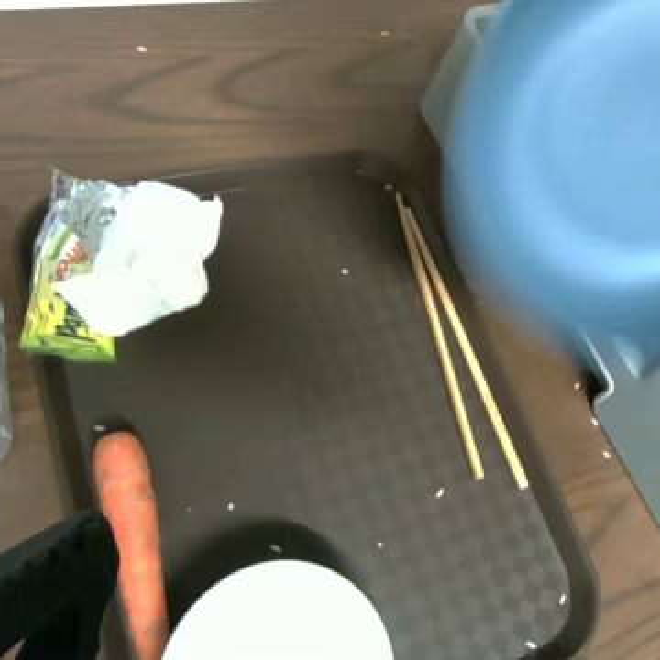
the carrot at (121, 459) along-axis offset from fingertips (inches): 7.8
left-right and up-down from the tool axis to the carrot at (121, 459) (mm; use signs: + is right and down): -158, 142
